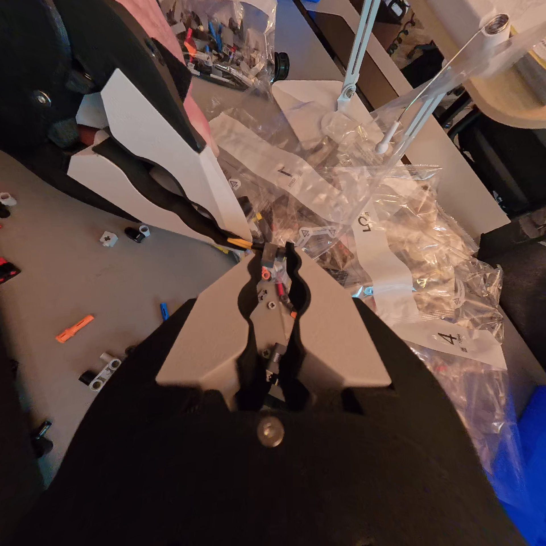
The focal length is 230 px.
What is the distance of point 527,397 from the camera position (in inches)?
11.44

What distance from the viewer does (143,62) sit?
0.290ft

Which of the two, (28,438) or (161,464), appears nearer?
(161,464)

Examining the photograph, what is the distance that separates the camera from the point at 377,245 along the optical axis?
9.97 inches

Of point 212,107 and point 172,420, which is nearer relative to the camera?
point 172,420

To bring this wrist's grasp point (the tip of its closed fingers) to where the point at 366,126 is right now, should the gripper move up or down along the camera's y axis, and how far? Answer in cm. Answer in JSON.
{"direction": "up", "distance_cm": 22.5}

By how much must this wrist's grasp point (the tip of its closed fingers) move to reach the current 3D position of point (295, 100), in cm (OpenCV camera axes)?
(3.2, -23.9, 18.5)

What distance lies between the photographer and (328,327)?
0.080 meters

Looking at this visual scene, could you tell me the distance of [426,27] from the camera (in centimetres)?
19.4

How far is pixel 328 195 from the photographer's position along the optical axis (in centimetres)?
23.6

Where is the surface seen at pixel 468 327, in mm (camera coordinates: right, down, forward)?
(227, 63, 265)

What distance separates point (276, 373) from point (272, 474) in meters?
0.155

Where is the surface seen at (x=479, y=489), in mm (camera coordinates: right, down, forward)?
(40, 42, 45)

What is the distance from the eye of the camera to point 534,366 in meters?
0.315

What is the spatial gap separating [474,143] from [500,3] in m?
1.126

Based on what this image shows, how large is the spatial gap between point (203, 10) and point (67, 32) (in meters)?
0.326

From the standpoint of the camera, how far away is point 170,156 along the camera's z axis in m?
0.112

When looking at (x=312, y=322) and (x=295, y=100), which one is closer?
(x=312, y=322)

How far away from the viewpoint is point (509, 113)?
16.2 centimetres

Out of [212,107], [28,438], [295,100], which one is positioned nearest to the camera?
[28,438]

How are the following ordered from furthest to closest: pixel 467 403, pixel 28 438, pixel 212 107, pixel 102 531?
pixel 212 107 > pixel 467 403 > pixel 28 438 > pixel 102 531

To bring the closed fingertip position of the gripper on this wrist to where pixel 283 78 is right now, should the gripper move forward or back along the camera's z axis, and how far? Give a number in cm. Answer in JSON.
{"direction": "forward", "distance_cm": 18.7}

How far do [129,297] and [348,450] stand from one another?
0.198m

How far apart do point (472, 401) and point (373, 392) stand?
10.26 inches

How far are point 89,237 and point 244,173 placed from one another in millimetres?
162

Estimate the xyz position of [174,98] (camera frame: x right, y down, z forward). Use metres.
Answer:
(-0.042, -0.074, 0.097)

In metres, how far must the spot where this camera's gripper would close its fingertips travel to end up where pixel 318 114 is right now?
0.301
